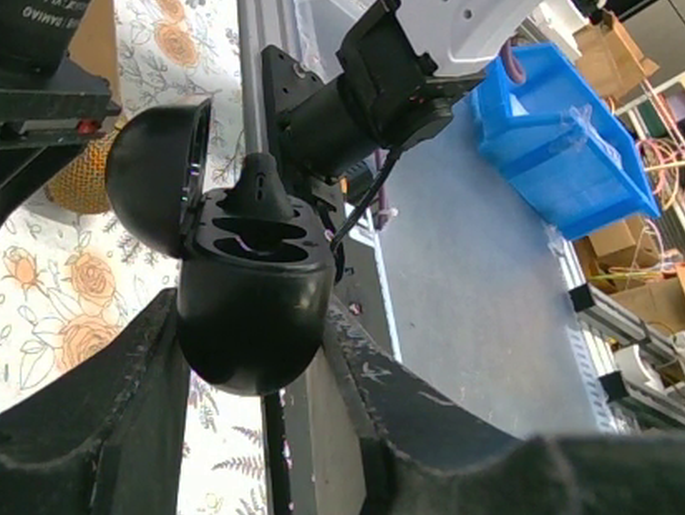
Now find how far point x=183, y=72 is from point x=256, y=268.
A. 0.427 meters B. 0.753 meters
=> A.
Not the pixel distance, the real one: how far is point x=627, y=80 from point x=63, y=404?
A. 5.528 meters B. 2.510 meters C. 1.691 meters D. 3.725 meters
=> D.
Which is the more distant of point x=659, y=417 and point x=183, y=72?
A. point x=183, y=72 B. point x=659, y=417
=> B.
Which is the closer of the two, point x=256, y=268 or point x=627, y=80?
A. point x=627, y=80 B. point x=256, y=268
=> B.
Point x=410, y=170 is how far from the camera?
A. 0.710 meters B. 0.429 meters
=> A.
Say the depth of point x=63, y=404.
A. 0.083 meters B. 0.044 meters C. 0.155 meters
=> A.
Depth reading at point x=24, y=354?
A. 0.305 meters B. 0.888 meters C. 0.521 meters D. 0.179 meters
=> A.
How far is point x=24, y=354 to point x=410, y=170?
A. 0.235 meters B. 0.117 meters C. 0.472 meters D. 0.058 meters
=> C.
